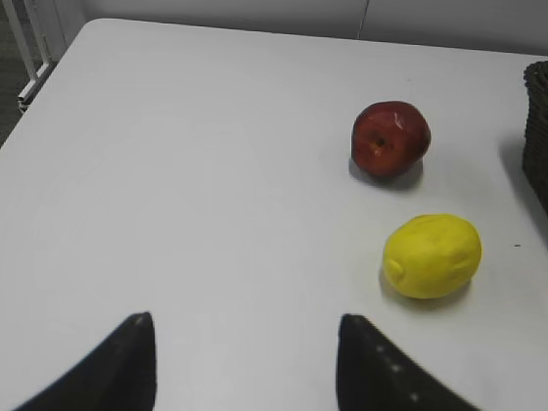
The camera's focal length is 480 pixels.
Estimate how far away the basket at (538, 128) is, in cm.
41.3
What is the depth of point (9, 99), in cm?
167.0
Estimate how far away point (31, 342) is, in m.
0.348
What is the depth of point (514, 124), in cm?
49.4
